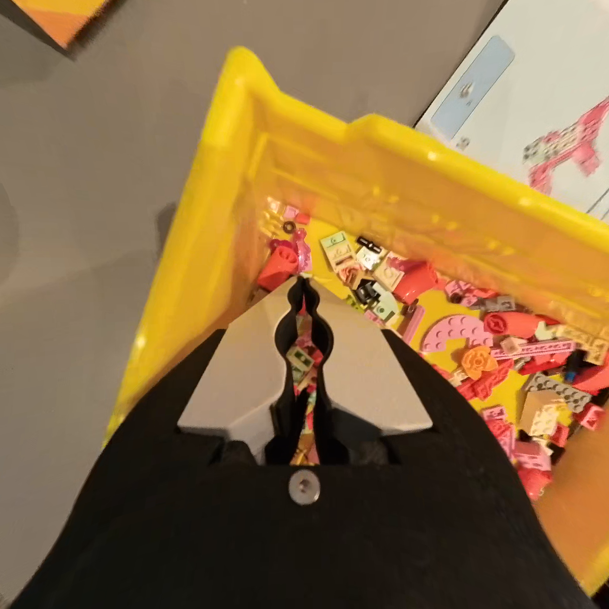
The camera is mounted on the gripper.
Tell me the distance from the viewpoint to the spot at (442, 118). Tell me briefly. Its depth is about 0.151 m.
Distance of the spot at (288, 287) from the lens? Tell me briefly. About 0.120 m.
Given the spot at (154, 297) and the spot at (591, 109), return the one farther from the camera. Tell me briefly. The spot at (591, 109) is farther.
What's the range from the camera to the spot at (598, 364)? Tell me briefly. Its depth is about 0.173 m.
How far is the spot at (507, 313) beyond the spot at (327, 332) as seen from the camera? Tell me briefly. Around 0.065 m, I think.
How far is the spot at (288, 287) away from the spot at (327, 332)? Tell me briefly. The distance is about 0.032 m.
